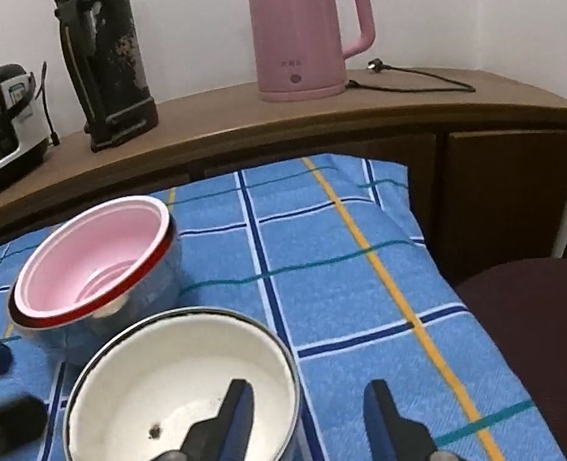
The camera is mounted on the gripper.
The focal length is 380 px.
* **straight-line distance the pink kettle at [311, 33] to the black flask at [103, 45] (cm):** 29.7
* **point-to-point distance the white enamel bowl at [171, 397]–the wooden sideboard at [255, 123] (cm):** 35.8
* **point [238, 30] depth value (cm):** 73.3
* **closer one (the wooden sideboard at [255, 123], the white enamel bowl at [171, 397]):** white enamel bowl
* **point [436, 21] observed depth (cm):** 77.2
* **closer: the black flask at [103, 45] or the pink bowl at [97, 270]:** pink bowl
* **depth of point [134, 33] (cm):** 47.6
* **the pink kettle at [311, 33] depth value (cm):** 50.3
